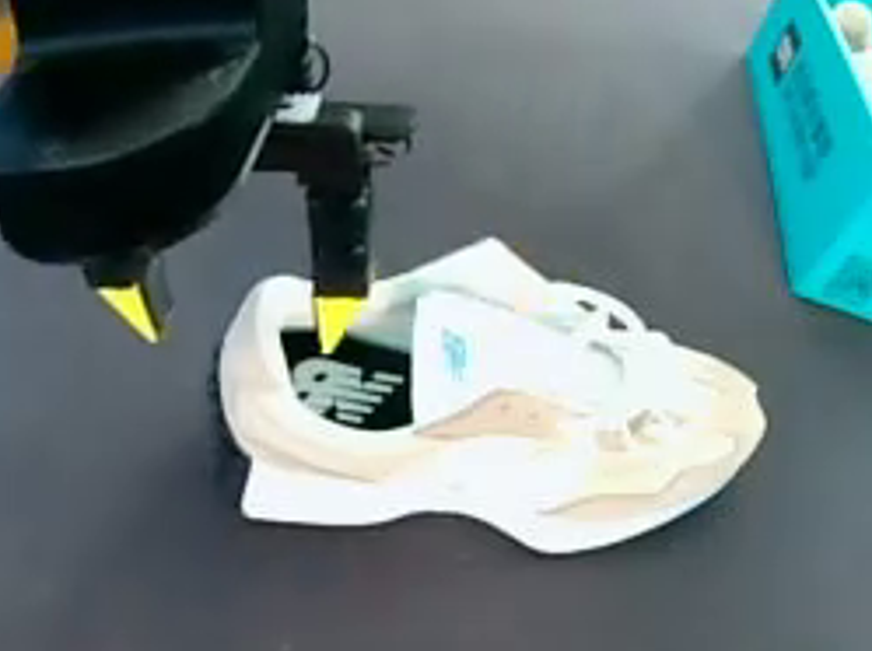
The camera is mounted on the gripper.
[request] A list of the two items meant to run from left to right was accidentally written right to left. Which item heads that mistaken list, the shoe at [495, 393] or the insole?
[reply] the shoe
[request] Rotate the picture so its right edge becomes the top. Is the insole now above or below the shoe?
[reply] below
